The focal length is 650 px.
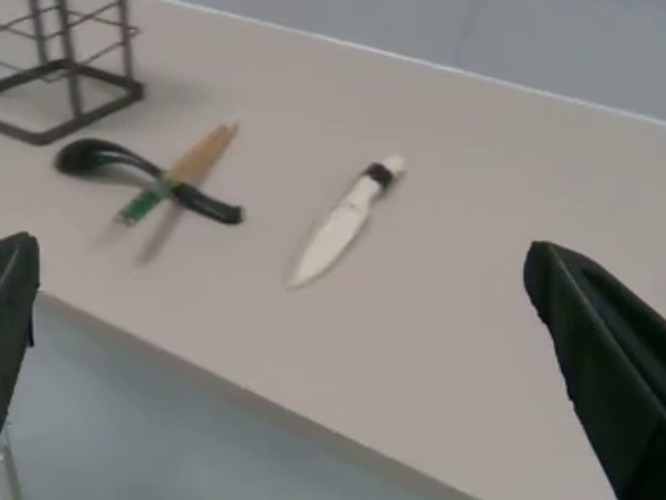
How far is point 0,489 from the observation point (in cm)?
62.3

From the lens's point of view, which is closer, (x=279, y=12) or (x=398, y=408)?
(x=398, y=408)

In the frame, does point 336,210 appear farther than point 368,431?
Yes

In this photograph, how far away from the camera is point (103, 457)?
0.503m

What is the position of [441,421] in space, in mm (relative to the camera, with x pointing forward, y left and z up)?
(376, -60, -97)

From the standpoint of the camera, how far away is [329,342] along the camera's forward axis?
1.351ft

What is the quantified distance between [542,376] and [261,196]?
257 millimetres

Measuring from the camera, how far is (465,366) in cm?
41.9

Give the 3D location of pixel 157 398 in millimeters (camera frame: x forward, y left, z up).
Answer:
(425, 120, -101)

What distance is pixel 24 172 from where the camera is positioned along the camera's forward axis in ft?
1.643

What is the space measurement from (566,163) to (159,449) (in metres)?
0.485

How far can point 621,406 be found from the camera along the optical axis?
0.321 feet

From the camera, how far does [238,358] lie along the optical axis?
38.1cm

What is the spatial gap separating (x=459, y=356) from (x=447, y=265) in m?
0.104

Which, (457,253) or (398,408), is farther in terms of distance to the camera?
(457,253)

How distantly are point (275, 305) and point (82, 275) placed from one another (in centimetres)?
13.1

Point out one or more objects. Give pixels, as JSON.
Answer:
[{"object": "rack", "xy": [46, 18]}]

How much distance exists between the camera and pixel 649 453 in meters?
0.092
